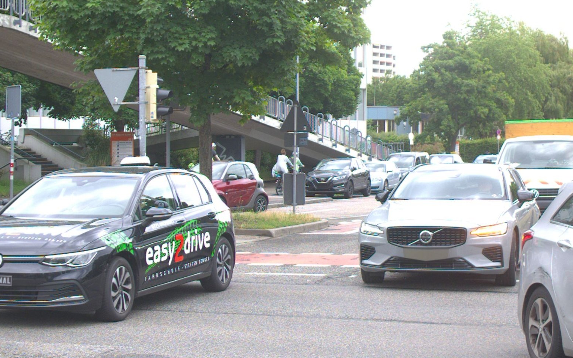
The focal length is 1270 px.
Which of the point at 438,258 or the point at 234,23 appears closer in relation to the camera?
the point at 438,258

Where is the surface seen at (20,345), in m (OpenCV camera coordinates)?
(-2.23, 1.39, 10.62)

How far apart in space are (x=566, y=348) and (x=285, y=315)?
4020mm

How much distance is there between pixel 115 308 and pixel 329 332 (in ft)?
6.67

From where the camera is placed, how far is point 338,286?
50.4ft

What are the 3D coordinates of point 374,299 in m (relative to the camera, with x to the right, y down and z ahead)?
(0.96, 1.30, 13.79)

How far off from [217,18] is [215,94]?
5.45 feet

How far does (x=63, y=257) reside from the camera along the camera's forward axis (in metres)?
11.6

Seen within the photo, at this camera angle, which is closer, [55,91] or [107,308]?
[107,308]

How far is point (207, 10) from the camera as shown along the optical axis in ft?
77.7

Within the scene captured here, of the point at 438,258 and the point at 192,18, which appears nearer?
the point at 438,258

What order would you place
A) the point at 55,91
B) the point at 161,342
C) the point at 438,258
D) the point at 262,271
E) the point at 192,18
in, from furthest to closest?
the point at 55,91, the point at 192,18, the point at 262,271, the point at 438,258, the point at 161,342

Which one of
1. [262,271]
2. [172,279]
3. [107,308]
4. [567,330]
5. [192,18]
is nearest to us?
[567,330]

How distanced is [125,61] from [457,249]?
1292 centimetres

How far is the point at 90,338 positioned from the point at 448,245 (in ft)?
16.2

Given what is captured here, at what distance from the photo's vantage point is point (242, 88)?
25.1 m

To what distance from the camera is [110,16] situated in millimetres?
24107

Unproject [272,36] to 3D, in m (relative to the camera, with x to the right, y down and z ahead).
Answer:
(-0.28, -2.75, 24.60)

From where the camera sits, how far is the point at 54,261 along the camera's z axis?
451 inches

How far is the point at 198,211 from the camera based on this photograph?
13.9 m

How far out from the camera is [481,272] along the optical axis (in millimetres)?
14340

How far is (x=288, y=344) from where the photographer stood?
35.0ft

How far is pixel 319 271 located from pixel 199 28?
318 inches
